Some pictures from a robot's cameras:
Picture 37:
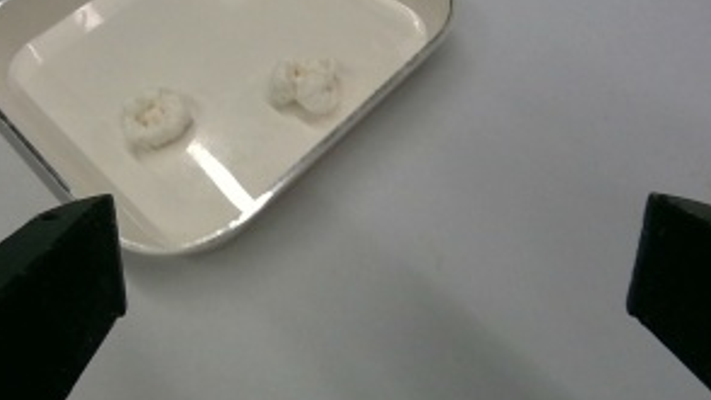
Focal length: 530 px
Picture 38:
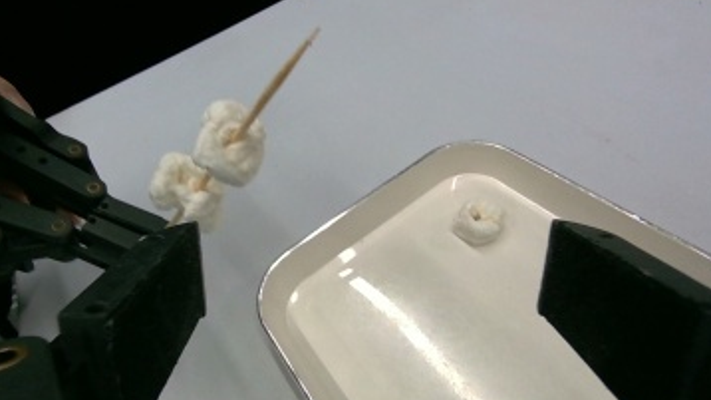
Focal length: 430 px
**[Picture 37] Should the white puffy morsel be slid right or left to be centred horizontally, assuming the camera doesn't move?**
right

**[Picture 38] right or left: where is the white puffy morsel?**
right

